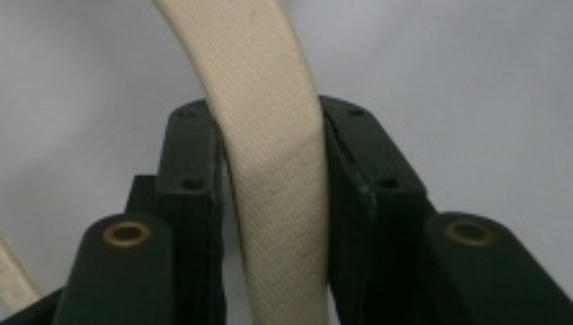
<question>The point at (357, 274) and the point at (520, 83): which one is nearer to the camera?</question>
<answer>the point at (357, 274)</answer>
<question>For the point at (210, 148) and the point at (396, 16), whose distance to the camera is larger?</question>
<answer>the point at (396, 16)</answer>
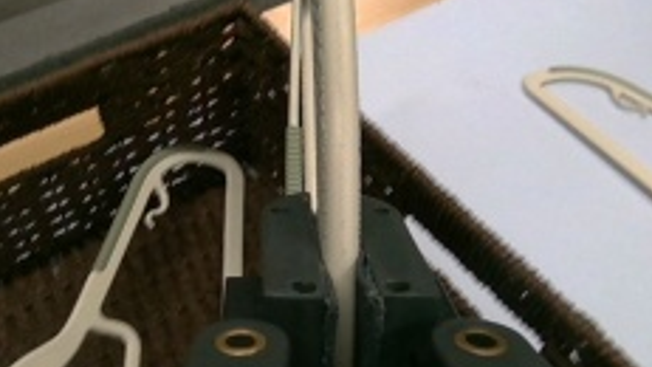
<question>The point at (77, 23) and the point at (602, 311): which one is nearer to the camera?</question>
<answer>the point at (602, 311)</answer>
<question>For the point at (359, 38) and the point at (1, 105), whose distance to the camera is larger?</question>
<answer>the point at (359, 38)</answer>
